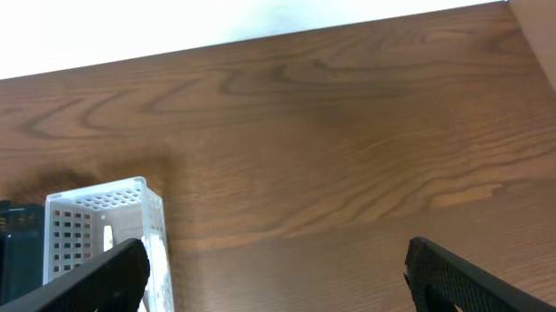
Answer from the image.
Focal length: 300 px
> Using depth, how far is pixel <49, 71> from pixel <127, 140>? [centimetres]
19.6
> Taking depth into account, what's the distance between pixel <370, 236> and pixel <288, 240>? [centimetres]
12.1
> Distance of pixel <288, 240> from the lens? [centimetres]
43.1
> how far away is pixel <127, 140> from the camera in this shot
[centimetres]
47.5
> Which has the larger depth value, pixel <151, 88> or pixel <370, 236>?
pixel <151, 88>
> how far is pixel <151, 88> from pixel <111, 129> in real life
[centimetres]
9.5
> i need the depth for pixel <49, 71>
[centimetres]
49.8
